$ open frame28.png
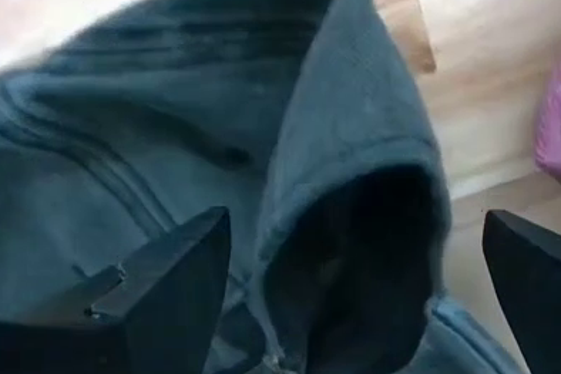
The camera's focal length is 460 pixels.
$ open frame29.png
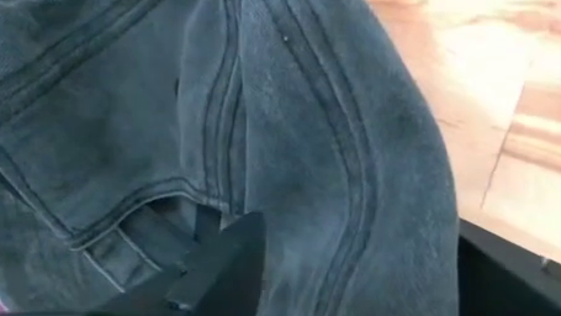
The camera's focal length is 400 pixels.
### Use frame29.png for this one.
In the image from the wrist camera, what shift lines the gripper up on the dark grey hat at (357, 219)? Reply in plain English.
It needs 0.001 metres to the right and 0.002 metres up.

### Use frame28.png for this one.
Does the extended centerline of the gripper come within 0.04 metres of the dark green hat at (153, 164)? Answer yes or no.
no

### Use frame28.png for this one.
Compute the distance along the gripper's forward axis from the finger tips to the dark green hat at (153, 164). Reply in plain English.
0.029 metres ahead.

